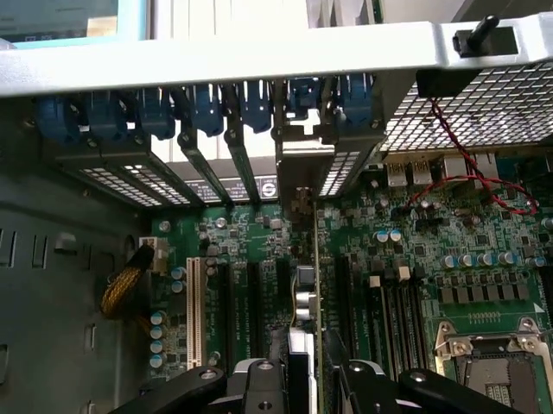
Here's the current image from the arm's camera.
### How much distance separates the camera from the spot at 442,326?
around 23.1 cm

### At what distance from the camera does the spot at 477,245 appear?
around 24.3 cm

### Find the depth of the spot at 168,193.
around 21.3 cm

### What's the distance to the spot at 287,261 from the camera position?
around 24.0 cm

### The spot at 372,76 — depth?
around 13.4 cm

